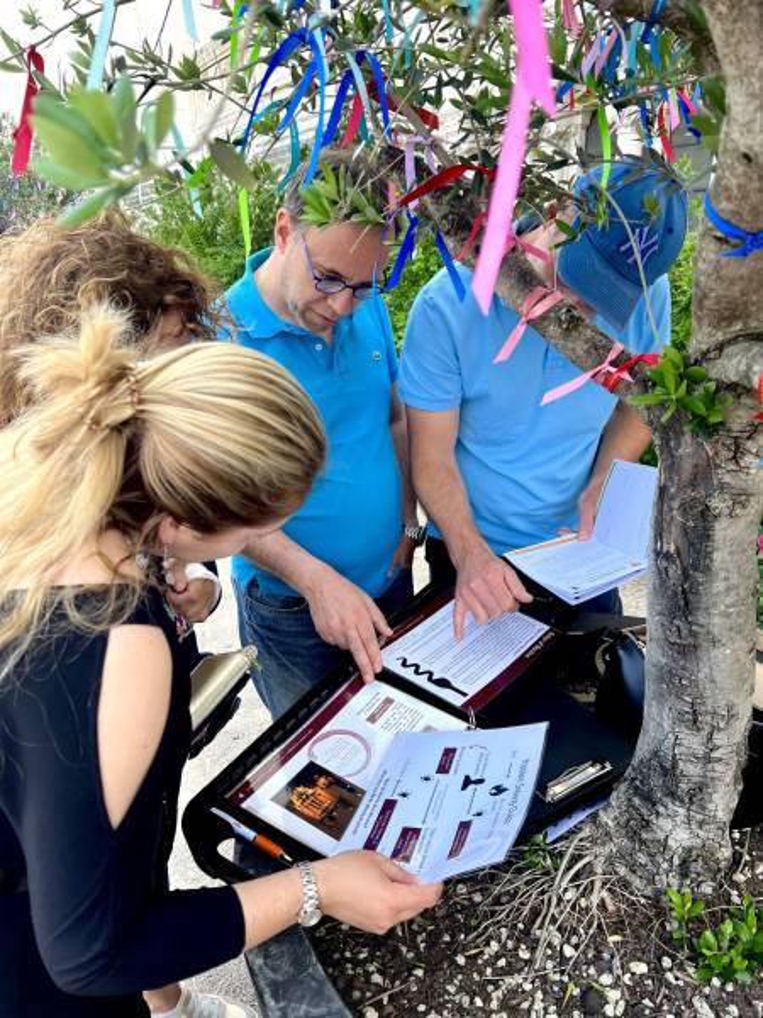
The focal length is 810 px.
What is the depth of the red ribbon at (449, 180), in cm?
92.7
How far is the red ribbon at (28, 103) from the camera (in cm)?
92.5
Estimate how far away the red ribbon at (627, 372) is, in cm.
104.8
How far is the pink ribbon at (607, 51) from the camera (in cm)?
94.3
